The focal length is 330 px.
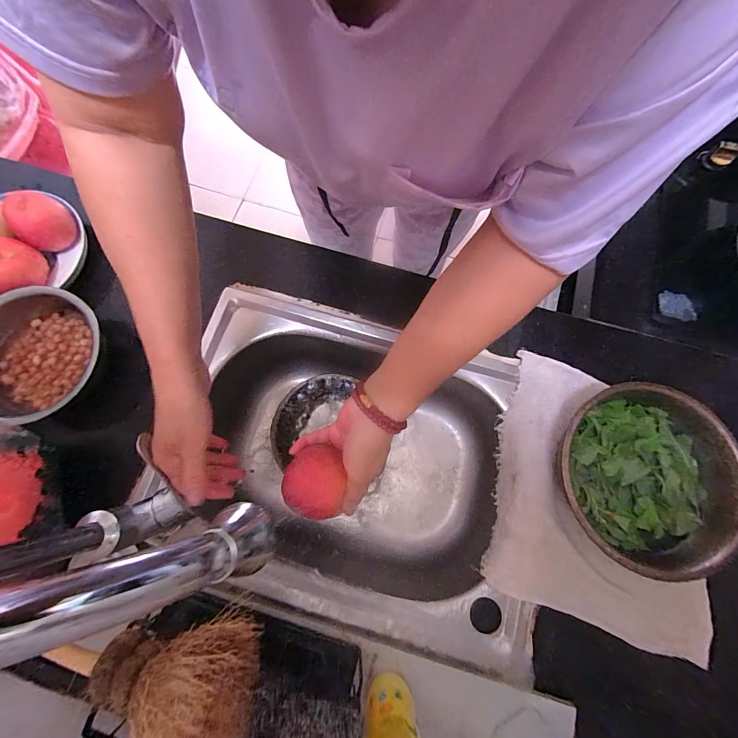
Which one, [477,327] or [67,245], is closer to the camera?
[477,327]

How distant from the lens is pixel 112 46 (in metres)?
0.209

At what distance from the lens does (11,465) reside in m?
0.345

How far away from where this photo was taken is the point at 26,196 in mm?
469

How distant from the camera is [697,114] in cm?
17.2

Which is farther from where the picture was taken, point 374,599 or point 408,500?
point 408,500

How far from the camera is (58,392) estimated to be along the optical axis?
0.453 meters

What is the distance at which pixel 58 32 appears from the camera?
19.8 cm

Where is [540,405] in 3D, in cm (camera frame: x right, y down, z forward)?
(24.4, 5.2, 47.3)

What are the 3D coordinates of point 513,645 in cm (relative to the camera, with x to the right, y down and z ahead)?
(17.5, 33.4, 40.4)

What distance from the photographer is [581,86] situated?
158 mm

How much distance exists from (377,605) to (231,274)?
0.508 metres

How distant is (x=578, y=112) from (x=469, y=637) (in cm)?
51.5

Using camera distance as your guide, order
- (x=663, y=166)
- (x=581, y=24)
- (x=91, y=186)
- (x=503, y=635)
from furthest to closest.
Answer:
(x=503, y=635) → (x=91, y=186) → (x=663, y=166) → (x=581, y=24)

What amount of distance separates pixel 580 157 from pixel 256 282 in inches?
17.97

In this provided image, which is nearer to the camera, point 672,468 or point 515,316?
point 515,316

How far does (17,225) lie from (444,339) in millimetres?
593

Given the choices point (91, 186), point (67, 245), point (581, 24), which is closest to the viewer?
point (581, 24)

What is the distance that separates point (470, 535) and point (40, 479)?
22.70 inches

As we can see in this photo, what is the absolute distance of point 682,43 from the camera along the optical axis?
141 mm

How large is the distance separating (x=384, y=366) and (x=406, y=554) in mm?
382

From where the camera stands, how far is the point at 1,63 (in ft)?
3.227

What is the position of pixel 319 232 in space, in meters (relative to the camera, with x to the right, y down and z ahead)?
(-0.099, -0.269, 0.659)
